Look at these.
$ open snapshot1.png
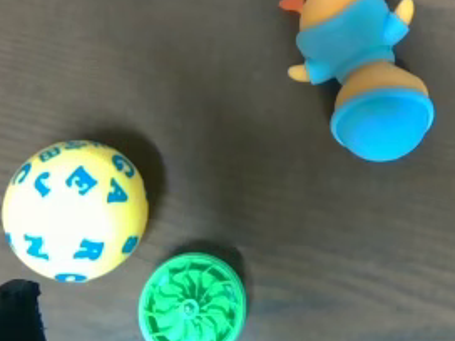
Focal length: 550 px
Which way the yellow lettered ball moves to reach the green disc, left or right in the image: right.
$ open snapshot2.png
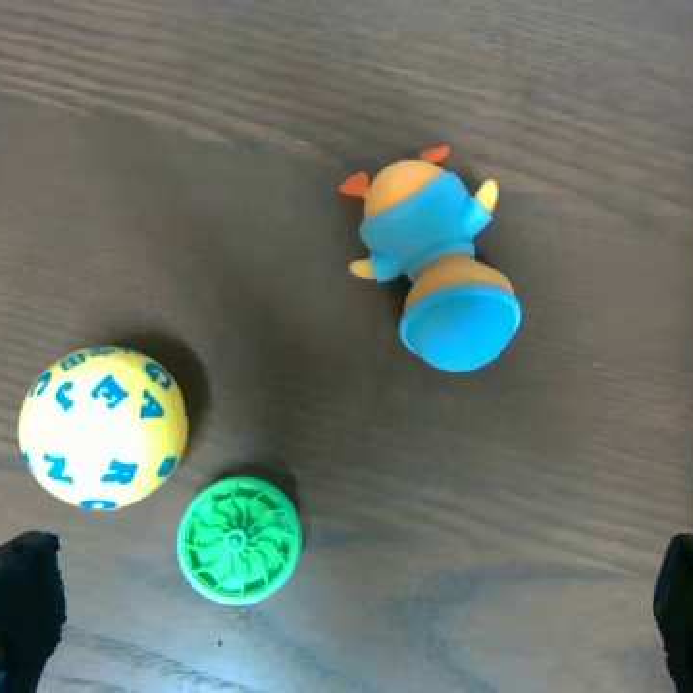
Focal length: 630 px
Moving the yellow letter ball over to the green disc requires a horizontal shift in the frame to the right.
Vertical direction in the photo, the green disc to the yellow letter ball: up.
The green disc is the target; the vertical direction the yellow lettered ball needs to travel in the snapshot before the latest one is down.
